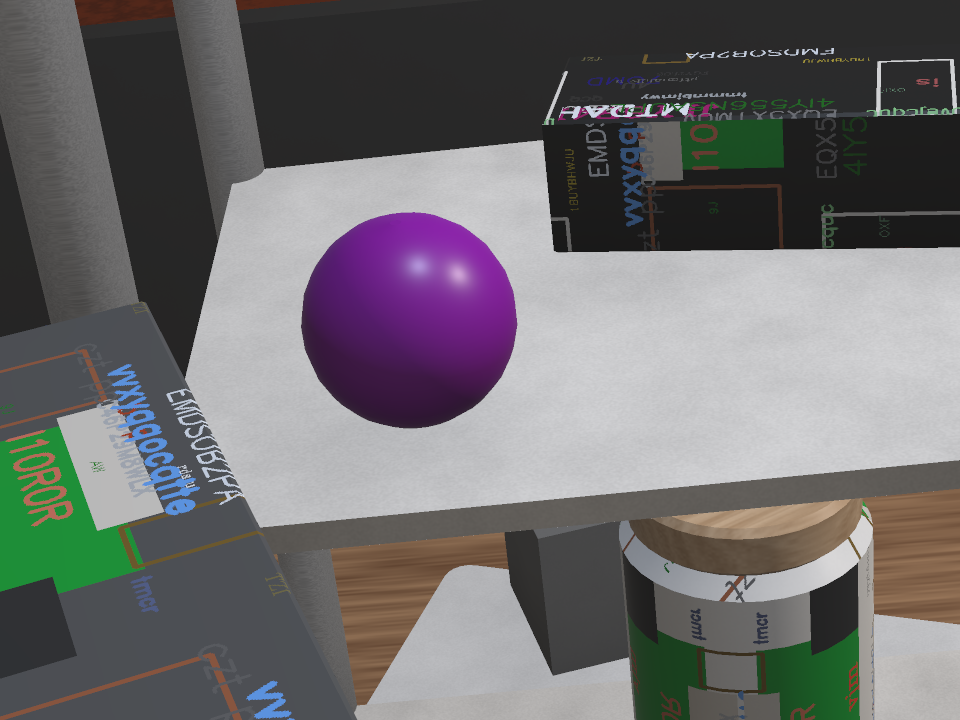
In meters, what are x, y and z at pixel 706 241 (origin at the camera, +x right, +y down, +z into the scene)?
(0.057, -0.030, 0.484)

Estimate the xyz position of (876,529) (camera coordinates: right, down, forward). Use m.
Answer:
(0.150, 0.064, 0.729)

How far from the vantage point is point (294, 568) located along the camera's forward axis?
0.621 meters

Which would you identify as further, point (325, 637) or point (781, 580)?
point (325, 637)

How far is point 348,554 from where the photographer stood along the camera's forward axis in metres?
0.752

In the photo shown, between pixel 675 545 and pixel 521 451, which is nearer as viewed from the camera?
pixel 521 451

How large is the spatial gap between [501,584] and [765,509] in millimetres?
228

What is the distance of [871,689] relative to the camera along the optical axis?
54.6cm

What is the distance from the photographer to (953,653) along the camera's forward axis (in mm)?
650

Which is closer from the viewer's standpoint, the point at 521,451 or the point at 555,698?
the point at 521,451

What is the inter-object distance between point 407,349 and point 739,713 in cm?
18.2

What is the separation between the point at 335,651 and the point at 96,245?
1.007ft

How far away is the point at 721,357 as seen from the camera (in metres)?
0.438

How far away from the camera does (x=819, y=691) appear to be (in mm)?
523

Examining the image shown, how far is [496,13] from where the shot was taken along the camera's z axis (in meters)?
0.874

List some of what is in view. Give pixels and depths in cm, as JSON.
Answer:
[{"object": "ball", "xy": [409, 320], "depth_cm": 39.6}]

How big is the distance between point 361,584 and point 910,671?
20.9 cm

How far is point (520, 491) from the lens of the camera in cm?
39.8
